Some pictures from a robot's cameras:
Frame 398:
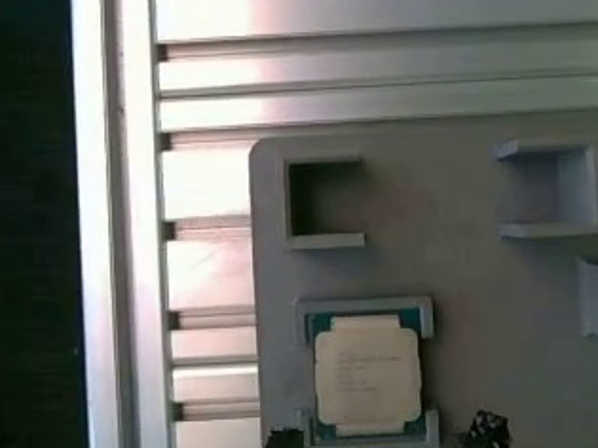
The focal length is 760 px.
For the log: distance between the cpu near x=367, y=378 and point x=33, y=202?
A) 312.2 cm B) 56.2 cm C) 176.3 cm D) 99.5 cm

D

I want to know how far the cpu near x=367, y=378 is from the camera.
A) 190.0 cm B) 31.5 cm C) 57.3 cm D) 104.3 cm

B

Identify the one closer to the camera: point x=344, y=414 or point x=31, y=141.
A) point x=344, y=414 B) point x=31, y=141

A

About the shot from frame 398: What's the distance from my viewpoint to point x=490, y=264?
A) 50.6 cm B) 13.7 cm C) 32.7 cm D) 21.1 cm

C

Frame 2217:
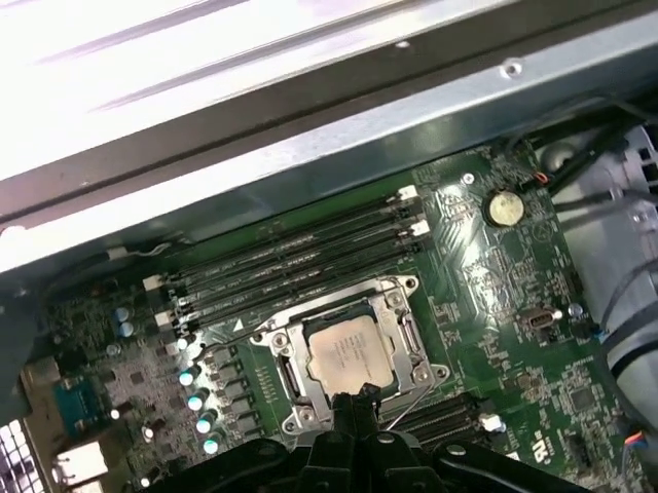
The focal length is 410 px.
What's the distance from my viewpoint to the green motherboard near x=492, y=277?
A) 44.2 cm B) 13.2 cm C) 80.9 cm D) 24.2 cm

D

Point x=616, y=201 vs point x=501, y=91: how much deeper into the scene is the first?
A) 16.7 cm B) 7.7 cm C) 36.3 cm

A

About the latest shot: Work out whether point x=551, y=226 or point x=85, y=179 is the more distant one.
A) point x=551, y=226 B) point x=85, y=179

A

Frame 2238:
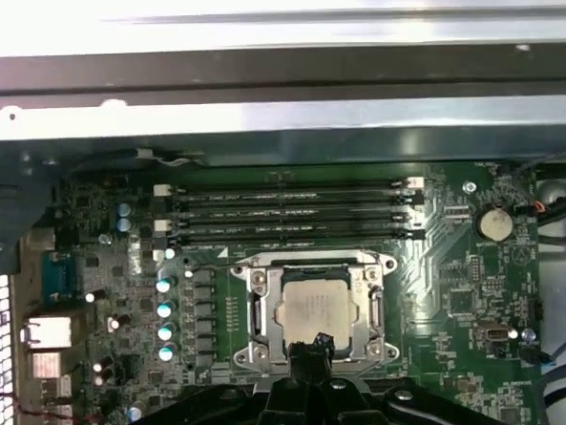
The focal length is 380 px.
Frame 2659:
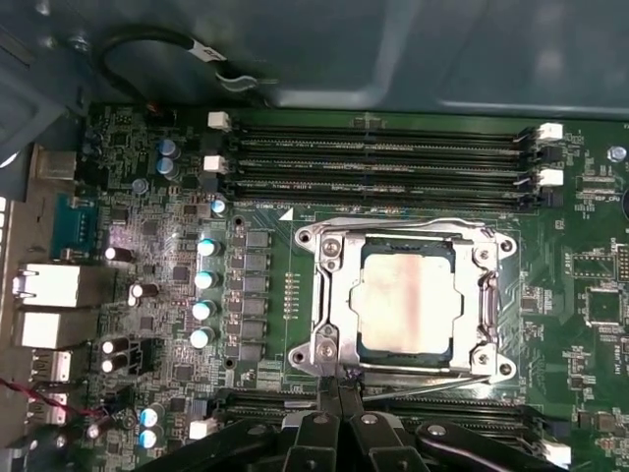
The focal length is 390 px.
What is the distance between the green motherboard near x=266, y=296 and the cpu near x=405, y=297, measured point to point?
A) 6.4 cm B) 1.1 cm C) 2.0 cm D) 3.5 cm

A

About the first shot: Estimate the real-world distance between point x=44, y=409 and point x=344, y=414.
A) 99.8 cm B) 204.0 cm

A

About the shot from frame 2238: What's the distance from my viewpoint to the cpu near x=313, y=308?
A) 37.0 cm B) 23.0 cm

B

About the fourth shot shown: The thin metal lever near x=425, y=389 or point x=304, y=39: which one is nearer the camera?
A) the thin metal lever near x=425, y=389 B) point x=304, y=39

B

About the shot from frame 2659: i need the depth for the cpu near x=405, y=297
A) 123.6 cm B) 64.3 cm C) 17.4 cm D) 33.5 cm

C

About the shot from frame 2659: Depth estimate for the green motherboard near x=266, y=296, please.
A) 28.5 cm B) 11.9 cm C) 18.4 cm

C

